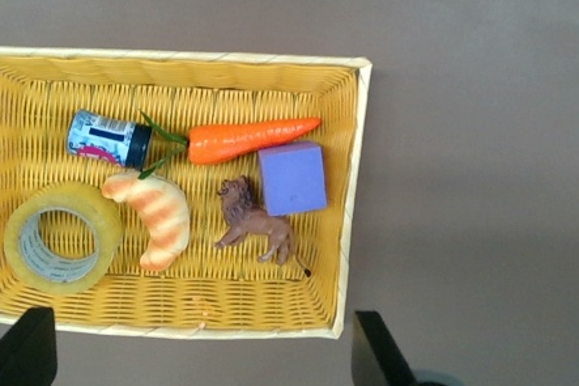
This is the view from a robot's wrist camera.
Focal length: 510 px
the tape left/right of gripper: Left
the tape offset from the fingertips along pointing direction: 36.2 centimeters
